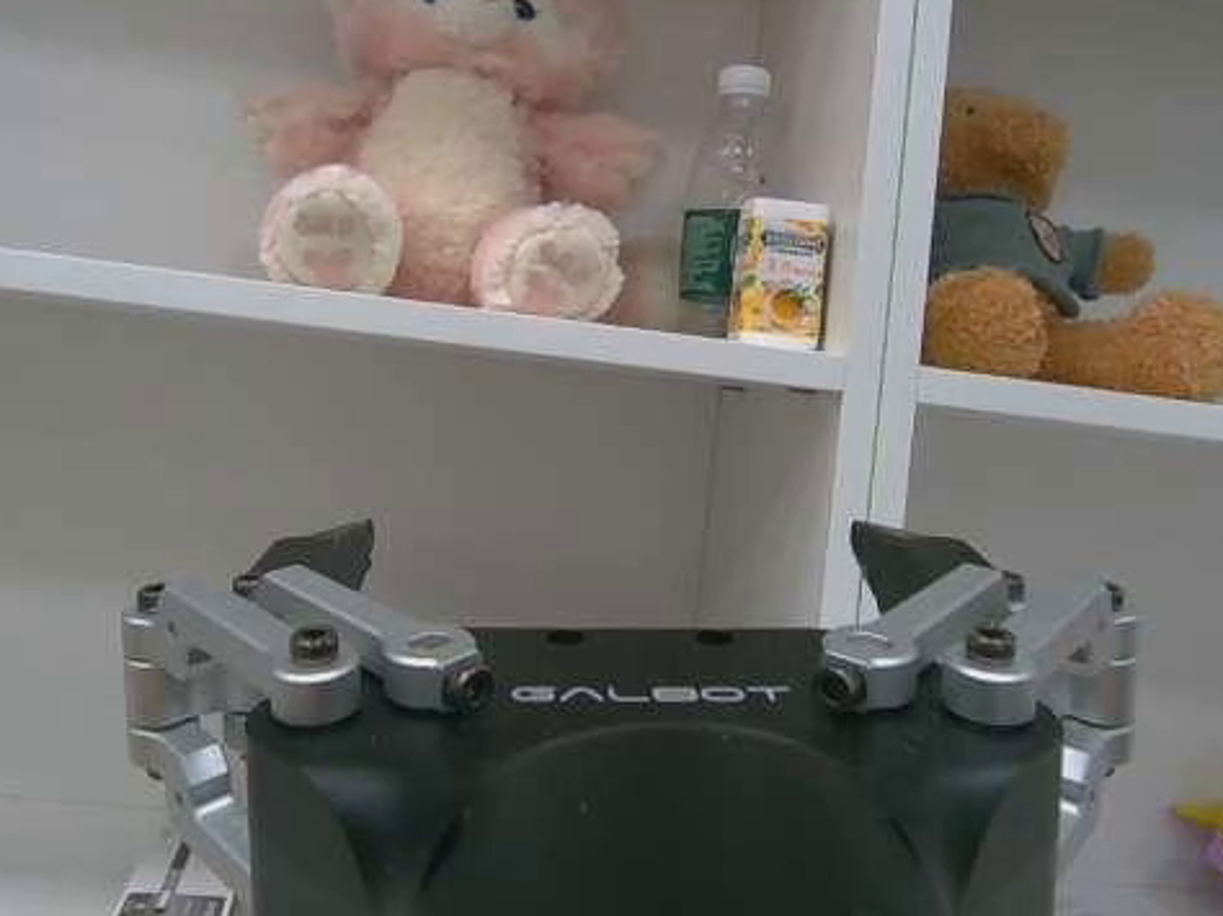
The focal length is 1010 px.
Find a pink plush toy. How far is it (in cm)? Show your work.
Position in the image: (455, 179)
Endpoints: (307, 86), (644, 130)
Size in the image = √((644 − 307)² + (130 − 86)²) = 340 px
True size ≈ 20.2 cm
Depth = focal length × true size / size in the image = 1010 × 20.2 / 340 = 60.0 cm
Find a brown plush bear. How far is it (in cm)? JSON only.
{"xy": [986, 171], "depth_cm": 65.9}
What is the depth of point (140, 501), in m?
0.681
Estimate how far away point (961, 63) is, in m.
0.765
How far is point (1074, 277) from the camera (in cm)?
65.5
